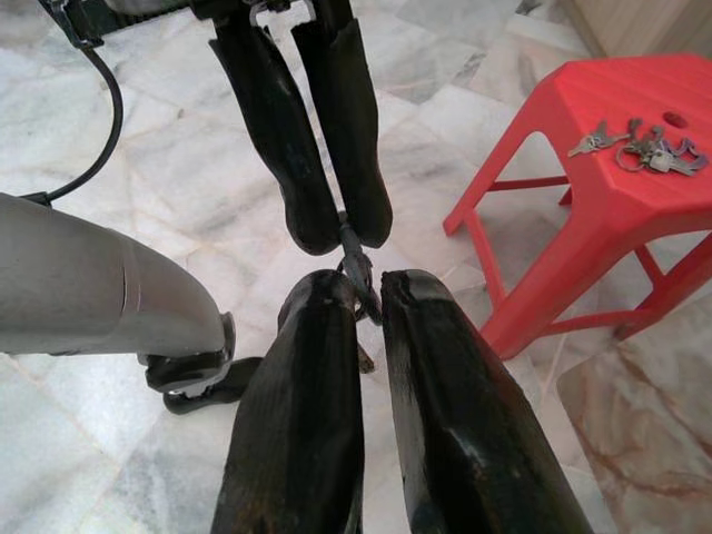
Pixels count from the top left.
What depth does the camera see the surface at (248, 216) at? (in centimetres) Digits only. 100
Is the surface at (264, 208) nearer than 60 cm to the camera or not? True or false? false
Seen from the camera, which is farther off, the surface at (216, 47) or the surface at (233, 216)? surface at (233, 216)
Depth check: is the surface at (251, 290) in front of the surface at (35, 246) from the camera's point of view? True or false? false
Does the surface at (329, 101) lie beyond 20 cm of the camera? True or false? false
